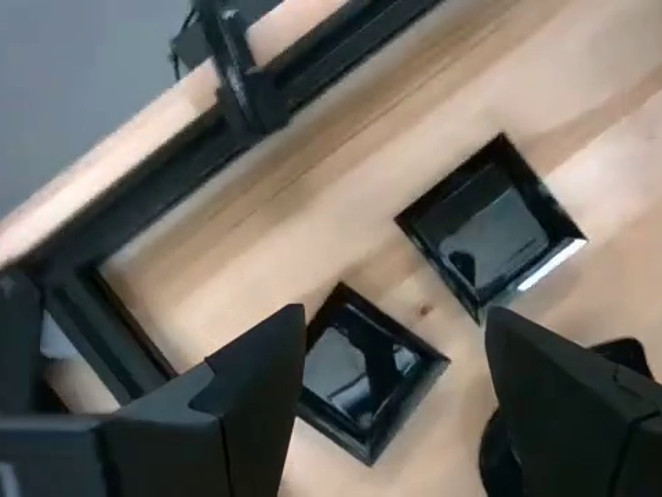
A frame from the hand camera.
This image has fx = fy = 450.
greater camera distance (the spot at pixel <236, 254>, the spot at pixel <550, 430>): The spot at pixel <236, 254>
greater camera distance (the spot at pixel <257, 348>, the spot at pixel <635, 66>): The spot at pixel <635, 66>
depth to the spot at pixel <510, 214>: 0.194 meters
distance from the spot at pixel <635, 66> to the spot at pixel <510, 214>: 0.091 meters
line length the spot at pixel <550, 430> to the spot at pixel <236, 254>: 0.163 meters
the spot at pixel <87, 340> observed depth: 0.203 meters
